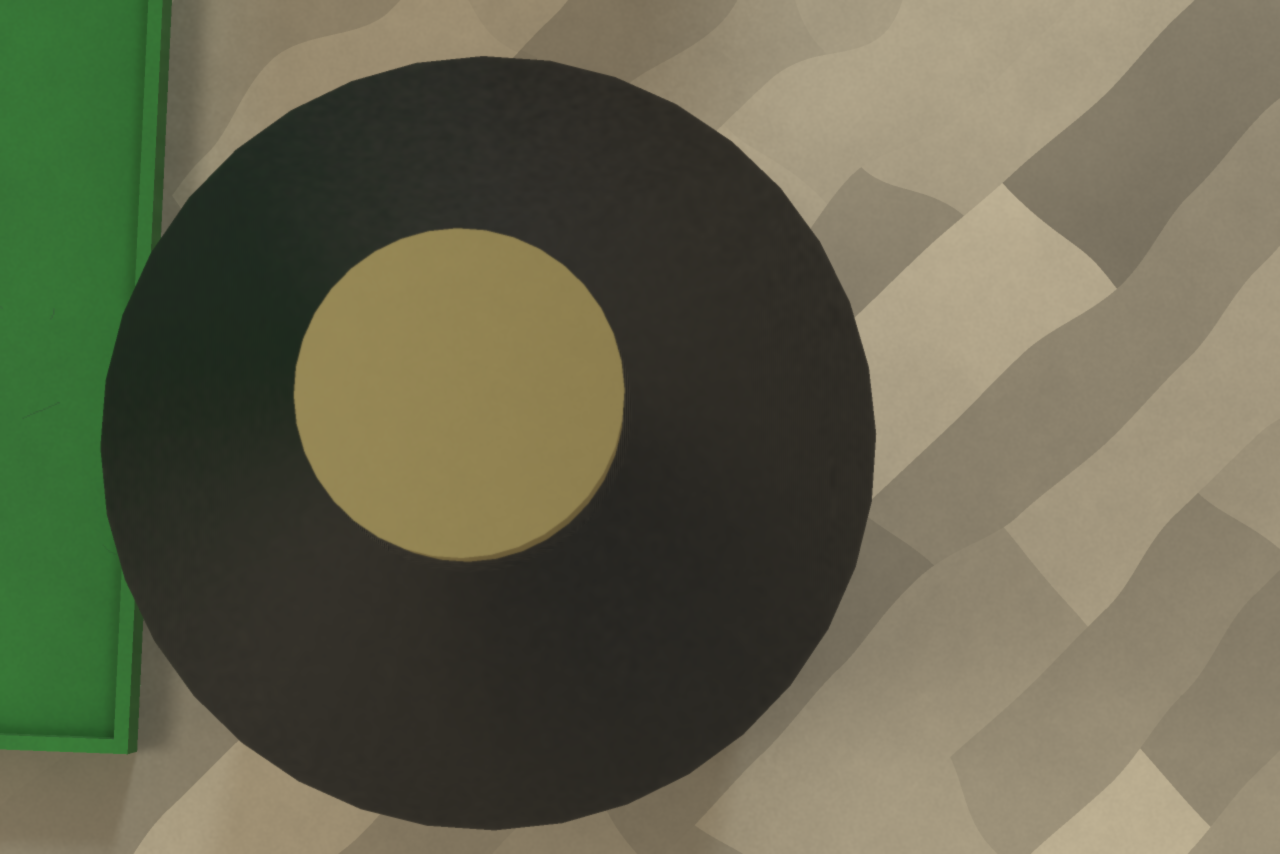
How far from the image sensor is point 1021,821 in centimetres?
62.2

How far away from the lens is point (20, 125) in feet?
2.049

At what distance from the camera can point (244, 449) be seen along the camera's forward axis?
35.4cm

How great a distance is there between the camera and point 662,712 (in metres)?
0.376

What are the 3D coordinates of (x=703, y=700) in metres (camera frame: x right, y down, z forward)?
(0.007, 0.030, 0.379)

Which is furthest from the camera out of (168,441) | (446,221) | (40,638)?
(40,638)

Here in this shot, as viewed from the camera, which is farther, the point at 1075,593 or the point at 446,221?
the point at 1075,593

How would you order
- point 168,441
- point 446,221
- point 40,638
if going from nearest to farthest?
point 446,221
point 168,441
point 40,638

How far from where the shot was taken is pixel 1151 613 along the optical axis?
62.4cm

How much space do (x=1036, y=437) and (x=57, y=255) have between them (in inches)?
7.08

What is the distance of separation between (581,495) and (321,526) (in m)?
0.041

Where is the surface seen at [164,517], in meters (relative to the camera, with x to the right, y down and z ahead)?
(-0.052, 0.010, 0.377)

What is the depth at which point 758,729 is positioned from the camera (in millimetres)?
623

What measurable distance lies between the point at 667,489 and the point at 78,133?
301 mm

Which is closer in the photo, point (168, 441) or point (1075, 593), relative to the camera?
point (168, 441)

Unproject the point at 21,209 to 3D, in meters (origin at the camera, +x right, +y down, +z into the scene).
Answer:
(-0.112, -0.039, 0.624)

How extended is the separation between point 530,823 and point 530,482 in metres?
0.085

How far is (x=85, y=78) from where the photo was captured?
2.051 feet

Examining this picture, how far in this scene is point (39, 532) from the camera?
2.035ft

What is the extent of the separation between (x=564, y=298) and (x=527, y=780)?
0.271ft

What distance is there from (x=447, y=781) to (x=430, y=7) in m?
0.276

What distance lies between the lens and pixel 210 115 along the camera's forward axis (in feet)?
2.061
